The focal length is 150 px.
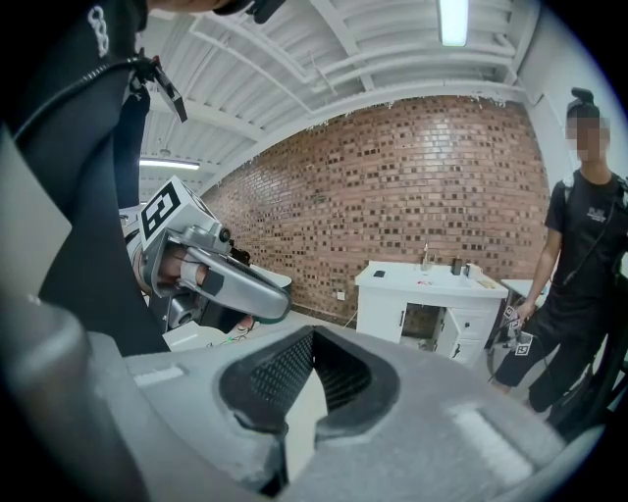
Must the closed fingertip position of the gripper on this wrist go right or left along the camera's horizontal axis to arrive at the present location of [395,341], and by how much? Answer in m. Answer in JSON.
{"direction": "right", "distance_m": 0.613}

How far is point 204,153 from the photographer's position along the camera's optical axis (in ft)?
7.517

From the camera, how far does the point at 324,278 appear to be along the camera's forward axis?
1.748 m

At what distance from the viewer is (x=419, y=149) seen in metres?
1.004

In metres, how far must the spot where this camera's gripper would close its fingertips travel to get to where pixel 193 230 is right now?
0.143

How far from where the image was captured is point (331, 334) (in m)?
0.095

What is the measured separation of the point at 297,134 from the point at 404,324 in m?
2.550

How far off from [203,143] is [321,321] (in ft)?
11.933

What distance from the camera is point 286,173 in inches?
71.65

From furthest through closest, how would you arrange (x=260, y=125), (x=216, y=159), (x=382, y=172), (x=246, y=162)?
(x=216, y=159) → (x=246, y=162) → (x=260, y=125) → (x=382, y=172)

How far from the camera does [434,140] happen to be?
914 millimetres

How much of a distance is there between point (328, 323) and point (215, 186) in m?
3.751

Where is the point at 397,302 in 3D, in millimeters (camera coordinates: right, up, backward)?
(562, -332, -902)

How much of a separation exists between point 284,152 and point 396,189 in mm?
1536

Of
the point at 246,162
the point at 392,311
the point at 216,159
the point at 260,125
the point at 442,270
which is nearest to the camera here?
the point at 392,311

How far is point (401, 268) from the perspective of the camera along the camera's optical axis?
3.956 ft

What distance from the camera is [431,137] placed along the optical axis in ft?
3.017

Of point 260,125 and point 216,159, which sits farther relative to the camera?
point 216,159

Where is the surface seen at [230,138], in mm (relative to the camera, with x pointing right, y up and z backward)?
(-1515, 2063, -2064)

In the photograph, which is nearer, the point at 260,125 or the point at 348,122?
the point at 348,122

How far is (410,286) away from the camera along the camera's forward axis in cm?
81.3

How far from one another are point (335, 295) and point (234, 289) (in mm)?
1677

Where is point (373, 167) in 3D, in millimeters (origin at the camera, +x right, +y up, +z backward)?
(564, 830, -1256)

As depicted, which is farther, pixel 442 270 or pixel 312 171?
pixel 312 171

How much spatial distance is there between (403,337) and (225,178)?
12.875ft

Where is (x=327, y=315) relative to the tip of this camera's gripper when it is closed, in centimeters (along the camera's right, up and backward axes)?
(16.7, -72.8, -168.6)

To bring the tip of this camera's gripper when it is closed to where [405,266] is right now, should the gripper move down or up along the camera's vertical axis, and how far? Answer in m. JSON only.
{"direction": "down", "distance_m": 0.062}
